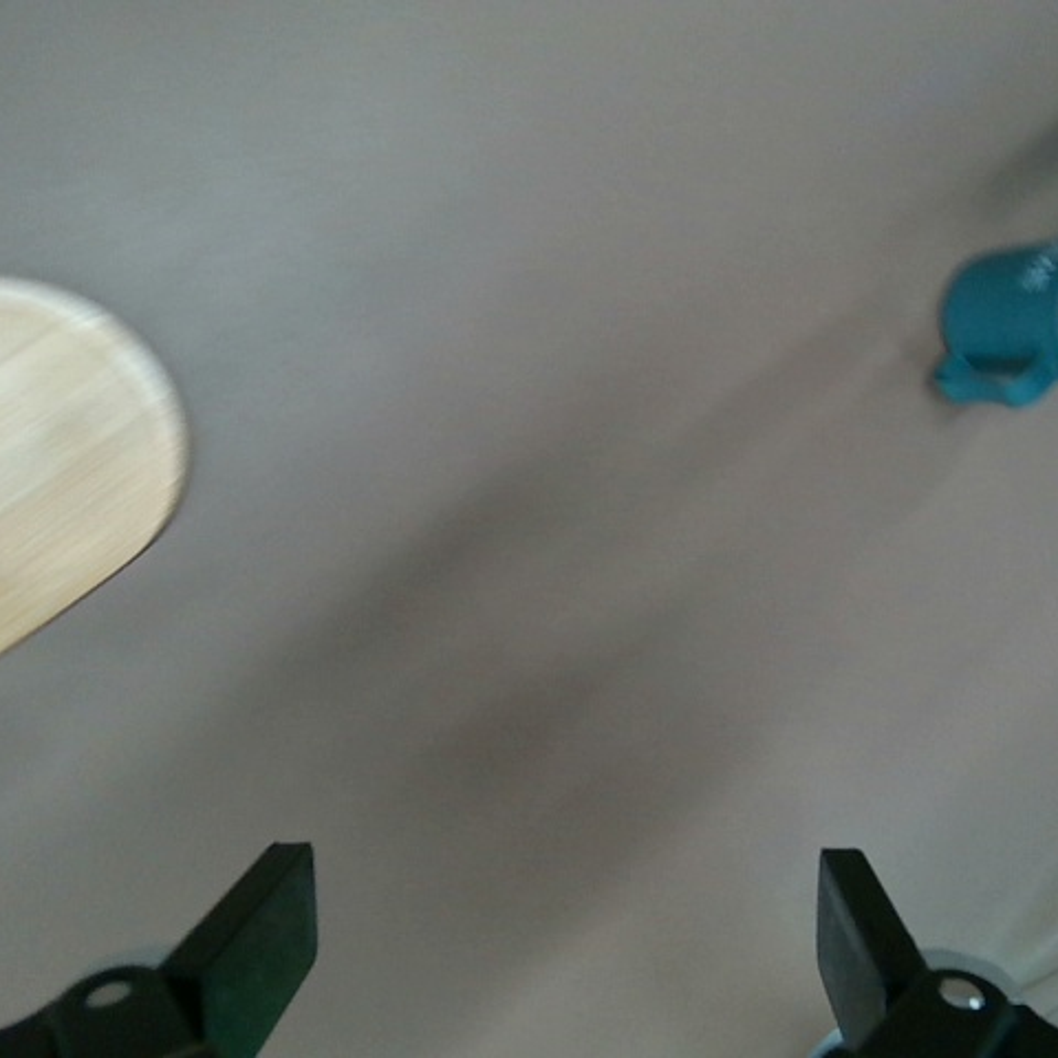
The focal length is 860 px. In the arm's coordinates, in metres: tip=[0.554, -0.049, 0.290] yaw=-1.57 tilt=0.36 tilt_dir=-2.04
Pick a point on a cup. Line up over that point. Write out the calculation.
Cup: pixel (1028, 318)
Where the gripper would land: (420, 530)
Offset right in the image ≈ 0.318 m
Offset up in the image ≈ 0.100 m
Image right, in the arm's axes = (cos(yaw), sin(yaw)) = (cos(-1.57), sin(-1.57)) = (0.001, -1.000)
Image up, in the arm's axes = (-sin(yaw), cos(yaw)) = (1.000, 0.001)
Move = offset right * image right + offset up * image up = 0.318 * (0.001, -1.000) + 0.100 * (1.000, 0.001) = (0.100, -0.318) m
Goal = tip + move = (0.554, -0.049) + (0.100, -0.318) = (0.654, -0.367) m
Distance to move = sqrt(0.100^2 + (-0.318)^2) = 0.333 m
Lined up before the move (within 0.02 m)? 0.333 >= 0.02, so no
